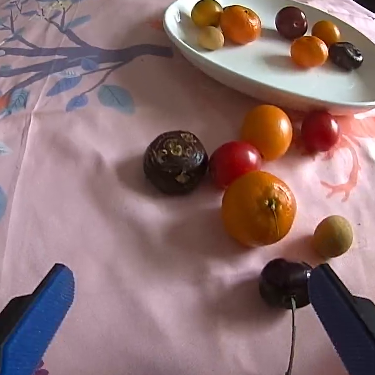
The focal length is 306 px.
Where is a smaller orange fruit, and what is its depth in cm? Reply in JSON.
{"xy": [266, 130], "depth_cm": 19.1}
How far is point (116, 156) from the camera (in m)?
0.198
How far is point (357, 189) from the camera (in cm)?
20.1
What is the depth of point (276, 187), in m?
0.149
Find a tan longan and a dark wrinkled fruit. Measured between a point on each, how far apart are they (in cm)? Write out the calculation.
Tan longan: pixel (333, 236), depth ~ 15.3 cm
Dark wrinkled fruit: pixel (175, 162), depth ~ 17.6 cm
Offset across the image ~ 9.7 cm
Depth offset = 17.6 - 15.3 = 2.3 cm
Straight-line distance = sqrt(offset across the image**2 + depth offset**2) = sqrt(9.7**2 + 2.3**2) = 10.0 cm
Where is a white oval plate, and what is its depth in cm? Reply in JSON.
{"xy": [339, 92], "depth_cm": 26.5}
